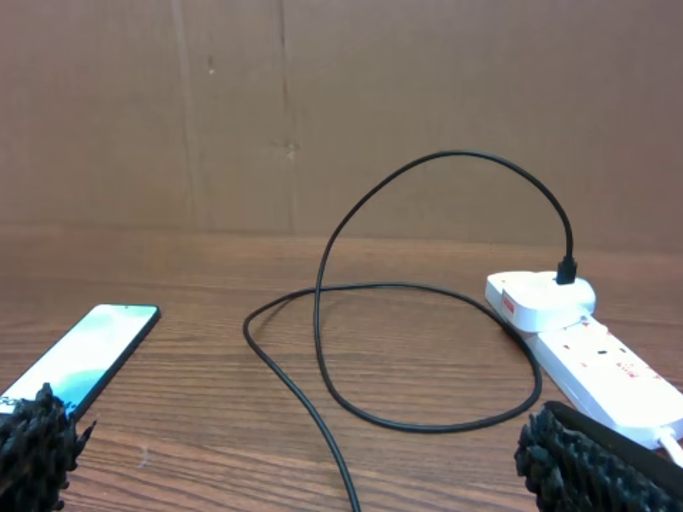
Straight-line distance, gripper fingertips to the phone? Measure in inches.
14.5 in from the fingertips.

